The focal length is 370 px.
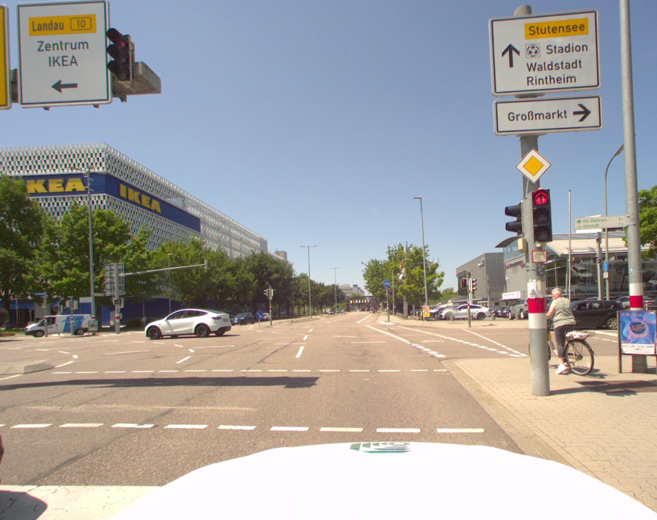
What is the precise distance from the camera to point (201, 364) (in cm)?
1014

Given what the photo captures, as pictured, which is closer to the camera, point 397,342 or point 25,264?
point 397,342

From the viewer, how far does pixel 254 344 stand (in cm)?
1546

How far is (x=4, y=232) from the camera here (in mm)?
49763

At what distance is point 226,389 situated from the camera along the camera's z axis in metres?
6.87

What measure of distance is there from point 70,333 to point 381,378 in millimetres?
36825

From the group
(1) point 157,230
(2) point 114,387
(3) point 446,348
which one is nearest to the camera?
(2) point 114,387

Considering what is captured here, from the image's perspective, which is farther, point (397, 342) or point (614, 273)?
point (614, 273)

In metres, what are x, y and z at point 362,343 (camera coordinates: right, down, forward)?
(1.38, 3.20, 13.96)

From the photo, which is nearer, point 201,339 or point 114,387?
point 114,387

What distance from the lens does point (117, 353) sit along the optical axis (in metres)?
14.5

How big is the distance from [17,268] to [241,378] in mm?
52295

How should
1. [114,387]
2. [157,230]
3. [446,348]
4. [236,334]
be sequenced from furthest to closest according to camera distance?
[157,230]
[236,334]
[446,348]
[114,387]

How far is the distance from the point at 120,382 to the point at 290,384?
362cm

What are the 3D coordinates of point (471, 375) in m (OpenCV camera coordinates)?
(2.95, 2.34, 7.07)

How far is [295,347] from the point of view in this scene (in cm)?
1371

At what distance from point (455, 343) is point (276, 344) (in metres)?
7.03

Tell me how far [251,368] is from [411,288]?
24.2 meters

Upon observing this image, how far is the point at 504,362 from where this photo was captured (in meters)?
8.37

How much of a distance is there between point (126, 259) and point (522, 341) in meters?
46.8

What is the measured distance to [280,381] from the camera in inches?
287

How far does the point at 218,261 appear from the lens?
69064 mm

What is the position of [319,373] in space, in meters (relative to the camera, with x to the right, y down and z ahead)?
(-0.15, 2.49, 8.02)
